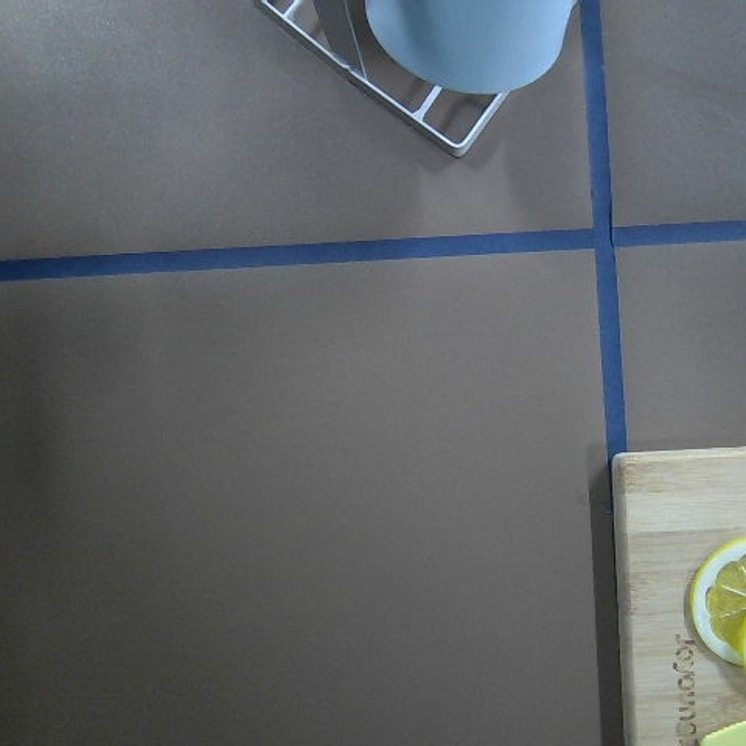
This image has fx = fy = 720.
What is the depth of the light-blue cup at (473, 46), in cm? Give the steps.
Actual span ≈ 6.3 cm
Opposite edges: (384, 46), (560, 46)
Span in pixels = 560 - 384 = 176 px
Depth = focal length · actual span / span in pixels = 720 · 6.3 / 176 = 25.8 cm
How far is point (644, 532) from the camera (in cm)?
33.8
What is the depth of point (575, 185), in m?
0.356
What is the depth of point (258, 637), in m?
0.347
